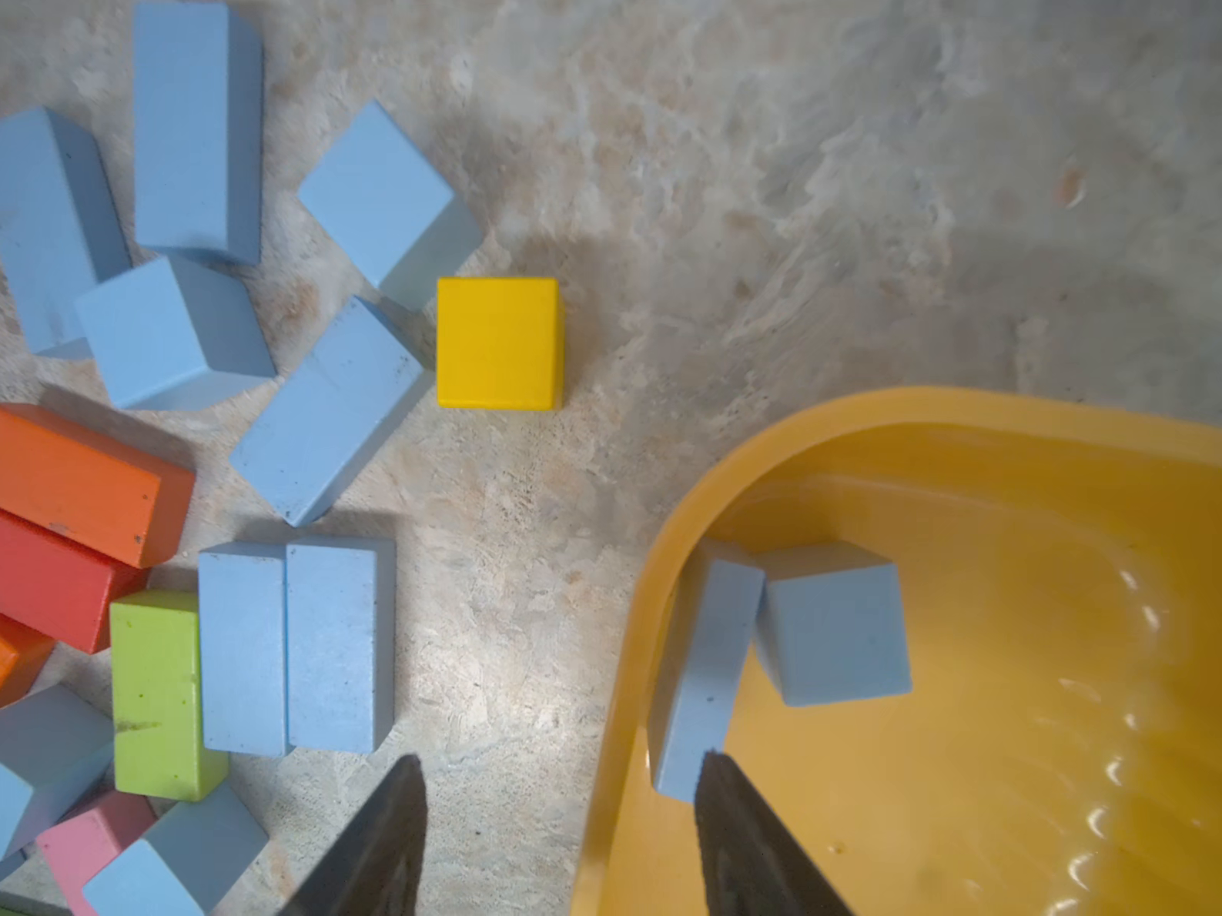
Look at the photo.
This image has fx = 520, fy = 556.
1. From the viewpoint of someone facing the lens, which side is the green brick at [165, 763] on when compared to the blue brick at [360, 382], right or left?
Right.
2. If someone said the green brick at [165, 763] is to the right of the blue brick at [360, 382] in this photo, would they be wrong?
Yes.
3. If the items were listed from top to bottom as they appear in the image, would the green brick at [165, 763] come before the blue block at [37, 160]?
No.
